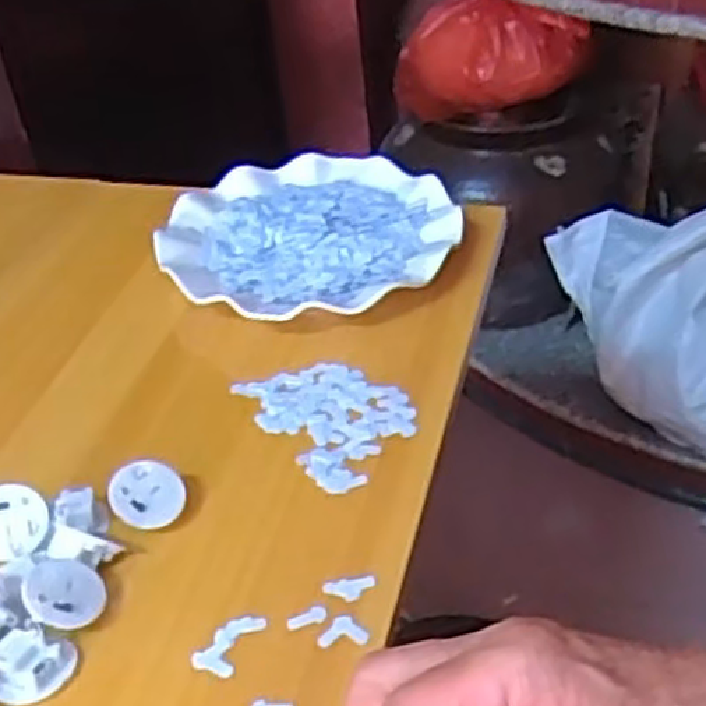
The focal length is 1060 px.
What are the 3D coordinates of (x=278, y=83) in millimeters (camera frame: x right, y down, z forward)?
(-88, -325, 1293)

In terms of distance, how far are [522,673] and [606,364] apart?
84.9 centimetres

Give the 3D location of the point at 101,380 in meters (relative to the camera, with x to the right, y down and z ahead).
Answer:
(-0.139, 0.015, 0.610)

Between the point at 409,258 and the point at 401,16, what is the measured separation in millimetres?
799

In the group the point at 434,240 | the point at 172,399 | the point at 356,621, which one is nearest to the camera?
the point at 356,621

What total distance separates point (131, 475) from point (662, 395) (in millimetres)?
703

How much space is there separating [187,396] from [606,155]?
0.816 meters

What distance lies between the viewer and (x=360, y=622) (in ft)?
1.455

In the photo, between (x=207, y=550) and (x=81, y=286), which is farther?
(x=81, y=286)

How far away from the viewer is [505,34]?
110.5 centimetres

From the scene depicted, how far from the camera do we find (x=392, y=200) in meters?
0.698

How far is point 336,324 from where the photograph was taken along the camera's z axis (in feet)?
2.010

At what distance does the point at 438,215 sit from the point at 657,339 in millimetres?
472

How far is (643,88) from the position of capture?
134.8 cm

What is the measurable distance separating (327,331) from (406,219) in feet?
0.363

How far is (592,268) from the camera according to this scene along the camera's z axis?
117.3 centimetres

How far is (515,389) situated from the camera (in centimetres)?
127.5

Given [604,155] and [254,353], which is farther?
[604,155]

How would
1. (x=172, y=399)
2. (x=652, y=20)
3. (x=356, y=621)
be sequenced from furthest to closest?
(x=652, y=20) > (x=172, y=399) > (x=356, y=621)

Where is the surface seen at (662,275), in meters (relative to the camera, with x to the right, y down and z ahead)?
(0.319, -0.080, 1.066)

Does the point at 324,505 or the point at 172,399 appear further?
the point at 172,399

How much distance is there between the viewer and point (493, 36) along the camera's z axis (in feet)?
3.625

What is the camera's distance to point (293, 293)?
627 millimetres
